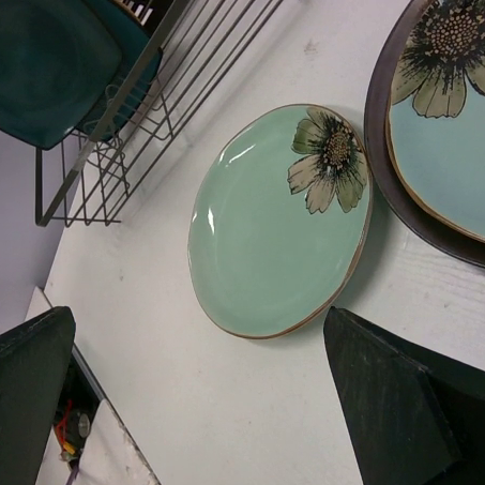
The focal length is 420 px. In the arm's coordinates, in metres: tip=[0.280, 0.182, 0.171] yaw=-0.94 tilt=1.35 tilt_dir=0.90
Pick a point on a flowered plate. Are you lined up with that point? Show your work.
Flowered plate: at (282, 211)
Where the gripper would land if lowered straight down: (418, 355)
Error right in the picture ≈ -0.090 m
Error up in the picture ≈ 0.130 m
Picture right, in the arm's axes = (cos(yaw), sin(yaw)) = (cos(-0.94), sin(-0.94)) = (0.590, -0.808)
Picture up, in the arm's axes = (-sin(yaw), cos(yaw)) = (0.808, 0.590)
Move = error right × picture right + error up × picture up = -0.090 × (0.590, -0.808) + 0.130 × (0.808, 0.590) = (0.052, 0.149) m
Target = tip + move = (0.280, 0.182) + (0.052, 0.149) = (0.332, 0.331) m
Length of the move = √(0.052² + 0.149²) = 0.158 m
Lined up (within 0.02 m)? 0.158 ≥ 0.02, so no
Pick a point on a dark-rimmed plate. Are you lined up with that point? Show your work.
Dark-rimmed plate: at (465, 248)
Where the gripper would land if lowered straight down: (418, 355)
Error right in the picture ≈ 0.046 m
Error up in the picture ≈ 0.046 m
Picture right, in the arm's axes = (cos(yaw), sin(yaw)) = (cos(-0.94), sin(-0.94)) = (0.590, -0.808)
Picture up, in the arm's axes = (-sin(yaw), cos(yaw)) = (0.808, 0.590)
Move = error right × picture right + error up × picture up = 0.046 × (0.590, -0.808) + 0.046 × (0.808, 0.590) = (0.064, -0.010) m
Target = tip + move = (0.280, 0.182) + (0.064, -0.010) = (0.344, 0.172) m
Length of the move = √(0.064² + (-0.010)²) = 0.065 m
Lined up (within 0.02 m)? 0.065 ≥ 0.02, so no
